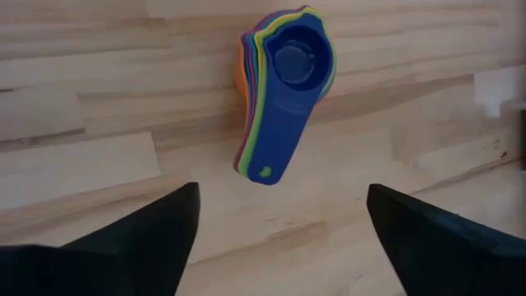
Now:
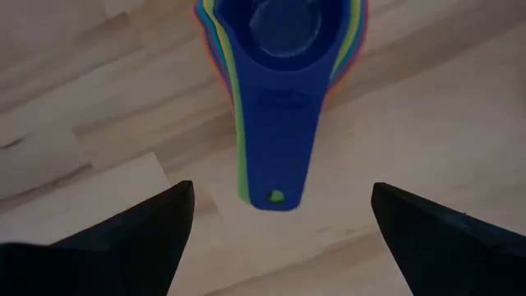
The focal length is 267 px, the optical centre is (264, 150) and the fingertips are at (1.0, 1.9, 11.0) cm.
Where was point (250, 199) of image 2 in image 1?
[247, 171]
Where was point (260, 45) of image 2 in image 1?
[279, 71]
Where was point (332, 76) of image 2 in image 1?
[316, 101]
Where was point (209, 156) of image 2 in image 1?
[197, 145]
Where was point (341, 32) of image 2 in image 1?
[326, 76]
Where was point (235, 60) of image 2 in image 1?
[267, 75]
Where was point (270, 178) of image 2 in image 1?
[267, 158]
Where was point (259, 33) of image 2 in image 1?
[279, 63]
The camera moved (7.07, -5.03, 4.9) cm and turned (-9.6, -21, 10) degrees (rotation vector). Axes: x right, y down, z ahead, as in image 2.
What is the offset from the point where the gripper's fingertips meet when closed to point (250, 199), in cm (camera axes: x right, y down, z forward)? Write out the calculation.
Match in image 1: (247, 171)
Lens distortion: small
With the camera's turn undone = (247, 171) rotated by (9.6, 21, -10) degrees = (347, 120)
Shift in x = 347 − 250 = 97 px
Pixels from centre = 347 − 264 = 83 px
Depth = (focal length × move right − pixels from centre × move ahead) ÷ shift = (267 × 7.07 − 83 × 4.9) ÷ 97 = (1887.69 − 406.7) ÷ 97 = 1480.99 ÷ 97 = 15.3 cm
Right of the camera = (x − centre x) × depth ÷ focal length = (250 − 264) × 15.3 ÷ 267 = -0.8 cm
Down from the camera = (y − centre y) × depth ÷ focal length = (199 − 150) × 15.3 ÷ 267 = 2.8 cm
From the fingertips = (right, down, depth) − fingertips = (-0.8, 2.8, 15.3) − (1.0, 1.9, 11.0) = (-1.8, 0.9, 4.3) cm
If I closed now, would that point be between the fingertips? no
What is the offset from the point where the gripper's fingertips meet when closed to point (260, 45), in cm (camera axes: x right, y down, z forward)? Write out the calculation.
Match in image 1: (279, 71)
Lens distortion: small
With the camera's turn undone = (279, 71) rotated by (9.6, 21, -10) degrees = (367, -2)
Shift in x = 367 − 260 = 107 px
Pixels from centre = 367 − 264 = 103 px
Depth = (focal length × move right − pixels from centre × move ahead) ÷ shift = (267 × 7.07 − 103 × 4.9) ÷ 107 = (1887.69 − 504.7) ÷ 107 = 1382.99 ÷ 107 = 12.9 cm
Right of the camera = (x − centre x) × depth ÷ focal length = (260 − 264) × 12.9 ÷ 267 = -0.2 cm
Down from the camera = (y − centre y) × depth ÷ focal length = (45 − 150) × 12.9 ÷ 267 = -5.1 cm
From the fingertips = (right, down, depth) − fingertips = (-0.2, -5.1, 12.9) − (1.0, 1.9, 11.0) = (-1.2, -7.0, 1.9) cm
If I closed now, would that point be between the fingertips? no
